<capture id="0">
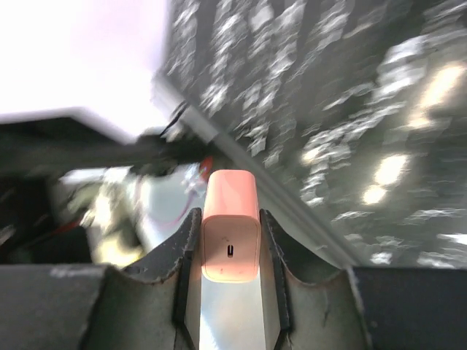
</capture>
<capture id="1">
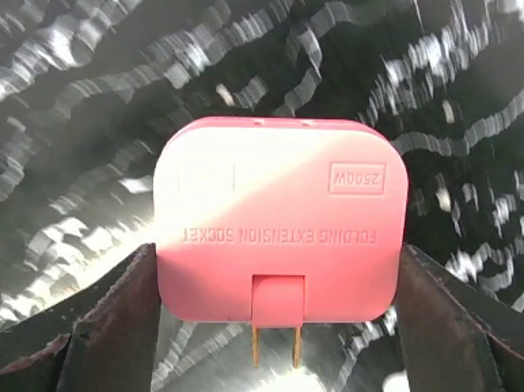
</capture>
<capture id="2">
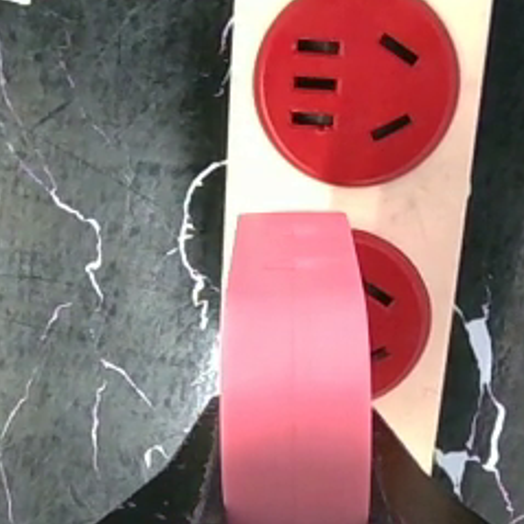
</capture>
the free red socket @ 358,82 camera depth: 15.3 centimeters
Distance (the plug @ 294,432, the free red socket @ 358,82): 7.9 centimeters
